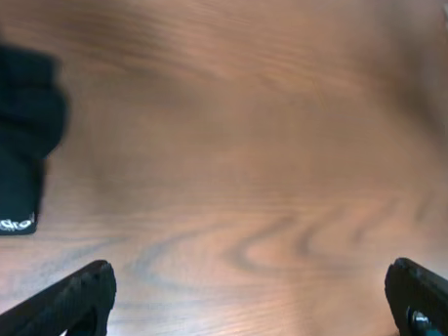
| gripper lateral delta to the black fabric at (1, 103) | Left by 0.219 m. |
| forward gap from the gripper tips along the approach axis to the black fabric at (1, 103) | 0.198 m. |
